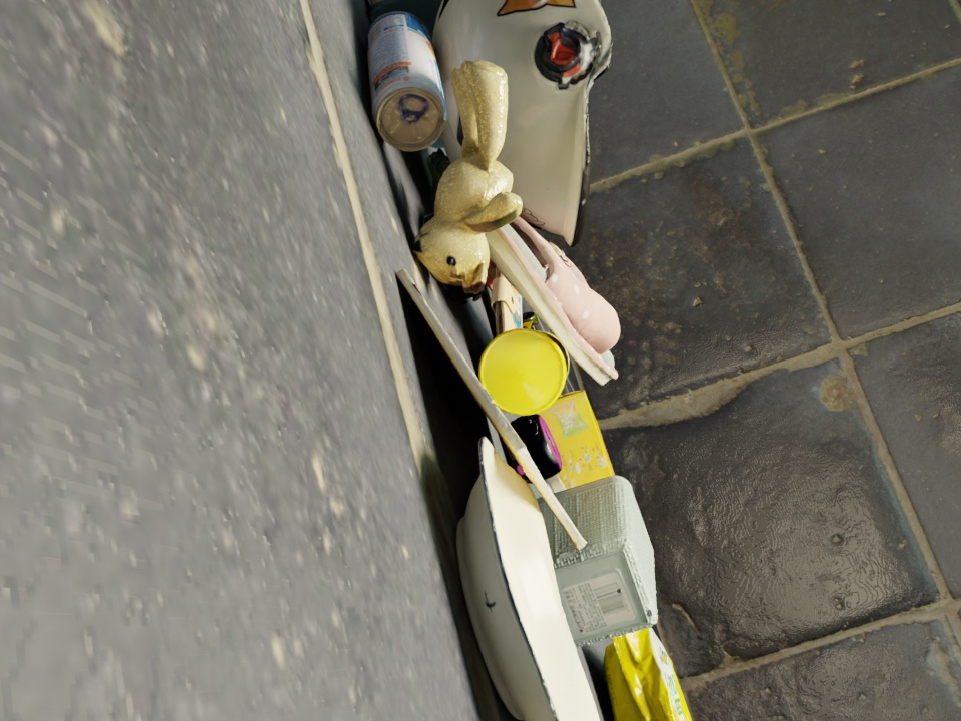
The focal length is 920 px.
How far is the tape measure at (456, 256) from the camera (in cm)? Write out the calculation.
Edges: (417, 234), (488, 273)
Physical span across the view ≈ 6.5 cm
Apparent span = √((488 - 417)² + (273 - 234)²) = 81 px
Depth = focal length · physical span / apparent span = 920 · 6.5 / 81 = 73.8 cm
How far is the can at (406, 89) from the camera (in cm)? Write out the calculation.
Edges: (393, 11), (414, 152)
Physical span across the view ≈ 10.8 cm
Apparent span = √((414 - 393)² + (152 - 11)²) = 143 px
Depth = focal length · physical span / apparent span = 920 · 10.8 / 143 = 69.5 cm
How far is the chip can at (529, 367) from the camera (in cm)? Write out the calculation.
Edges: (478, 371), (568, 371)
Physical span across the view ≈ 8.4 cm
Apparent span = 568 - 478 = 90 px
Depth = focal length · physical span / apparent span = 920 · 8.4 / 90 = 85.9 cm
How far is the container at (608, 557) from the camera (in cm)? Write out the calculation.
Edges: (581, 485), (624, 633)
Physical span across the view ≈ 12.3 cm
Apparent span = √((624 - 581)² + (633 - 485)²) = 154 px
Depth = focal length · physical span / apparent span = 920 · 12.3 / 154 = 73.5 cm
